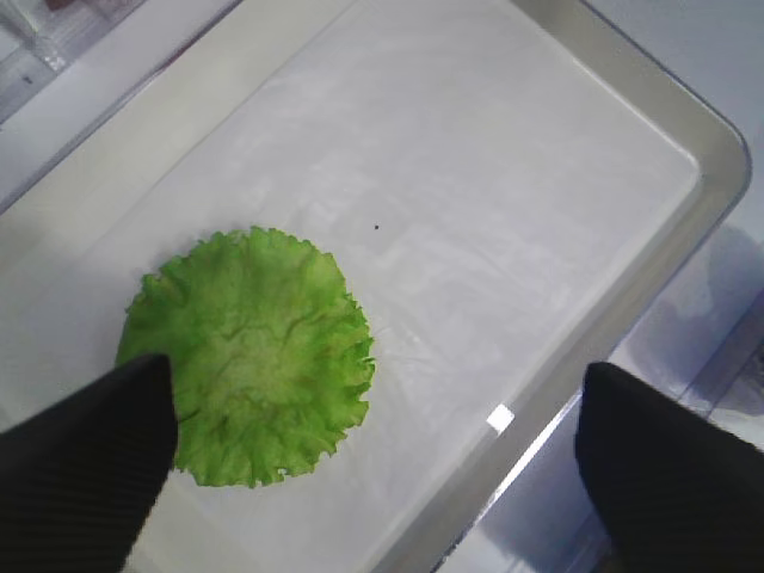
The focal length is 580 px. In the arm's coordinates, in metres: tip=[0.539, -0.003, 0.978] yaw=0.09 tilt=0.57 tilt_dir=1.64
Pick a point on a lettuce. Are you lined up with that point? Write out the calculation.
Lettuce: at (258, 322)
Going straight down, the gripper lands at: (374, 385)
Error right in the image ≈ -0.055 m
Error up in the image ≈ 0.028 m
Image right, in the arm's axes = (cos(yaw), sin(yaw)) = (cos(0.09), sin(0.09)) = (0.996, 0.090)
Image up, in the arm's axes = (-sin(yaw), cos(yaw)) = (-0.090, 0.996)
Move = error right × image right + error up × image up = -0.055 × (0.996, 0.090) + 0.028 × (-0.090, 0.996) = (-0.057, 0.023) m
Goal = tip + move = (0.539, -0.003) + (-0.057, 0.023) = (0.482, 0.020) m
Distance to move = √((-0.057)² + 0.023²) = 0.061 m
Lined up (within 0.02 m)? 0.061 ≥ 0.02, so no
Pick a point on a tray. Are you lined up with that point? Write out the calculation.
Tray: at (537, 176)
Going straight down, the gripper lands at: (374, 385)
Error right in the image ≈ 0.085 m
Error up in the image ≈ 0.111 m
Image right, in the arm's axes = (cos(yaw), sin(yaw)) = (cos(0.09), sin(0.09)) = (0.996, 0.090)
Image up, in the arm's axes = (-sin(yaw), cos(yaw)) = (-0.090, 0.996)
Move = error right × image right + error up × image up = 0.085 × (0.996, 0.090) + 0.111 × (-0.090, 0.996) = (0.075, 0.118) m
Goal = tip + move = (0.539, -0.003) + (0.075, 0.118) = (0.614, 0.115) m
Distance to move = √(0.075² + 0.118²) = 0.140 m
Lined up (within 0.02 m)? 0.140 ≥ 0.02, so no
